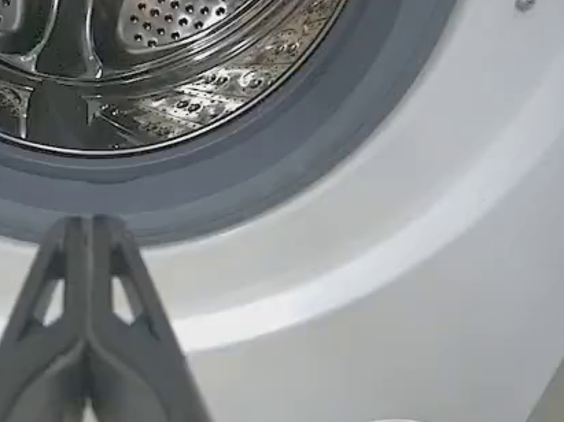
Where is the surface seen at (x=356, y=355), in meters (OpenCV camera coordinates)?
(0.047, 0.098, 0.487)

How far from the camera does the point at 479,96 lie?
1.309 feet

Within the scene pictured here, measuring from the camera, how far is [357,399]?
523 millimetres

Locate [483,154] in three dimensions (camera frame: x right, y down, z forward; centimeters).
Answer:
(10.9, -3.2, 42.0)

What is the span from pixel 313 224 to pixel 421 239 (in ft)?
0.21

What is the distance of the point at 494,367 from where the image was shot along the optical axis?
0.53 m

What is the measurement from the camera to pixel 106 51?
29.40 inches

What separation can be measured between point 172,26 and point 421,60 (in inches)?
17.32

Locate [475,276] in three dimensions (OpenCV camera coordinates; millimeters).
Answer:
(114, 40, 459)

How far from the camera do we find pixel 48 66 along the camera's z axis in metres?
0.73

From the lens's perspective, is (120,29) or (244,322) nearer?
(244,322)

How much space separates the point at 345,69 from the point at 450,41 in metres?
0.06

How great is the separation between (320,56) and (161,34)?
377mm

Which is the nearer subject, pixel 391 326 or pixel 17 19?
pixel 391 326

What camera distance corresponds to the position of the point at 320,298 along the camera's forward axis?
17.89 inches

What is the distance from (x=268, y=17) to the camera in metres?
0.75

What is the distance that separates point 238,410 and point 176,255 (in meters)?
0.15

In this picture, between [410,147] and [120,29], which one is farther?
[120,29]

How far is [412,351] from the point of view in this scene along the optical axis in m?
0.50

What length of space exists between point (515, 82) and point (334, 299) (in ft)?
0.54

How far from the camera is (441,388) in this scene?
532 mm
